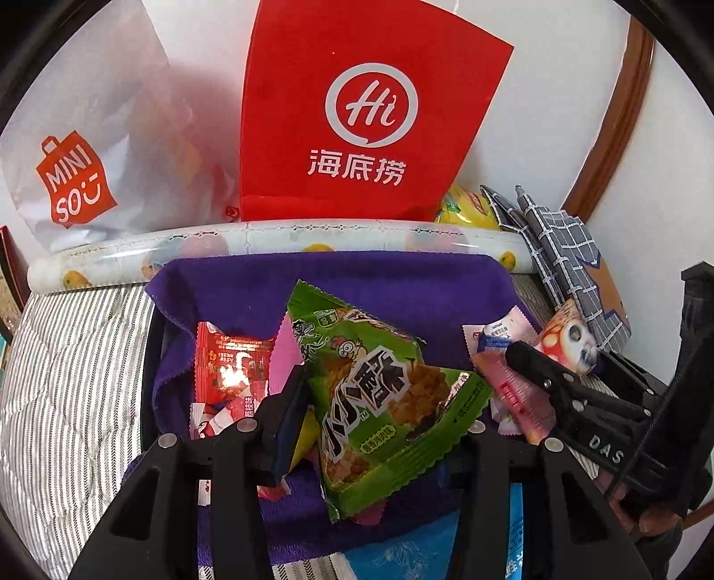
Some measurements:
Operator: Guess how far the printed roll at column 276, row 241 is from the lens.
Robot: 0.216 m
Operator: Please tell me the depth of the red paper bag at column 357, row 111 as seen from the camera.
Robot: 0.198 m
Operator: Need to know the nearer one: the red wrapper at column 231, row 361 or the purple cloth at column 357, row 276.
Robot: the red wrapper
Operator: please estimate depth for the green snack packet at column 379, row 393
Robot: 0.087 m
Operator: delta depth the surface at column 231, row 275 vs the surface at column 236, row 434?
Robot: 0.132 m
Operator: If I'm looking through this camera, how far away is the surface at column 133, row 368?
Robot: 0.152 m
Operator: What's the depth to the surface at column 419, row 491?
Robot: 0.144 m
